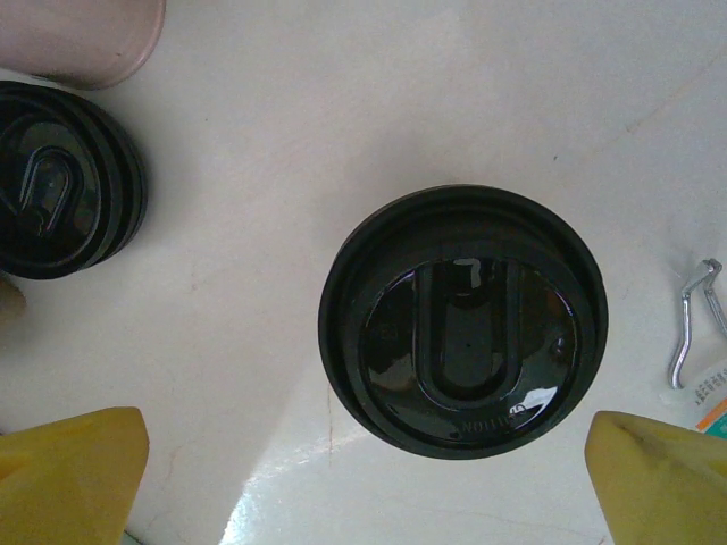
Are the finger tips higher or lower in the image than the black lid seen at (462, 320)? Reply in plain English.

In the image, the finger tips appear lower than the black lid seen at (462, 320).

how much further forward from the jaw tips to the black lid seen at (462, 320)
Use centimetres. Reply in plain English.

Looks like 3.5 cm.

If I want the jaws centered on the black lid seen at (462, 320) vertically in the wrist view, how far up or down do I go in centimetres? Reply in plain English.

Estimate: 0.6 cm up.

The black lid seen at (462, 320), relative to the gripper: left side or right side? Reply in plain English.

I'm going with right.

